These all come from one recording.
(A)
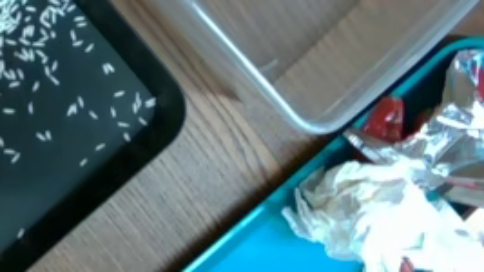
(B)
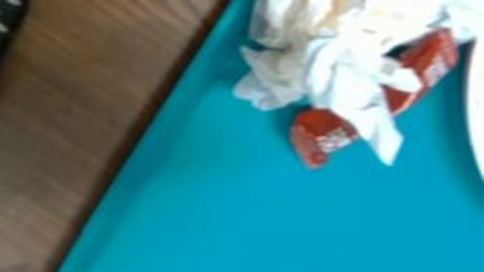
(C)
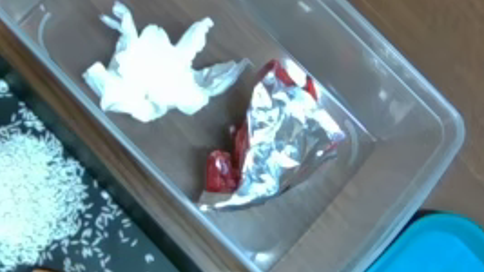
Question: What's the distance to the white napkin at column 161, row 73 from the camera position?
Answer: about 17.8 in

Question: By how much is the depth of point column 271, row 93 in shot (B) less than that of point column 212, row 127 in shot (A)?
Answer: 5.4 in

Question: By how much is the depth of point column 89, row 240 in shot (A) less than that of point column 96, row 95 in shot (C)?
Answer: 4.4 in

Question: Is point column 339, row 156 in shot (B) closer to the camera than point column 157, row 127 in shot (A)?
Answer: yes

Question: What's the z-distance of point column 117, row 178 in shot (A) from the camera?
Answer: about 13.3 in

